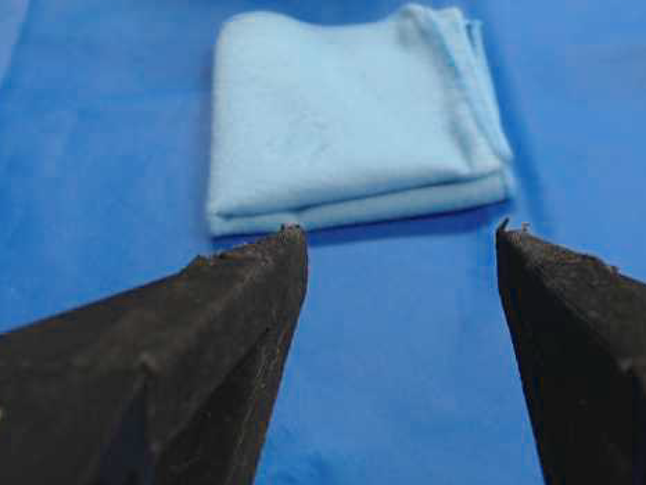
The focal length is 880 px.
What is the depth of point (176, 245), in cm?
41.2
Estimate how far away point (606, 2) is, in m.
0.533
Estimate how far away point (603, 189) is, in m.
0.425
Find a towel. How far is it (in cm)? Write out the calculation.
Position in the image: (348, 118)
Endpoints: (211, 125), (498, 108)
Size in pixels = √((498 − 211)² + (125 − 108)²) = 288 px
Physical size ≈ 14.7 cm
Distance from the camera = focal length × physical size ÷ size in pixels = 880 × 14.7 ÷ 288 = 44.9 cm
